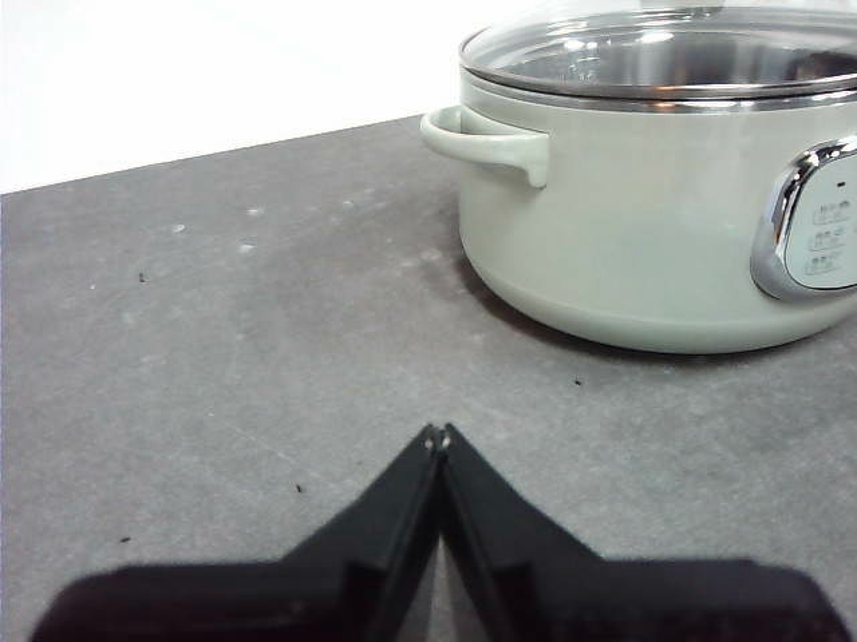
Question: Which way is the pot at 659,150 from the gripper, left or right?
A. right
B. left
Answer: A

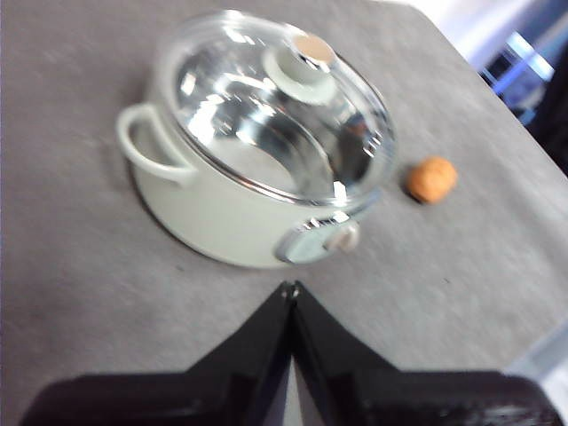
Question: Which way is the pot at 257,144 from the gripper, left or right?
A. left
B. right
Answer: A

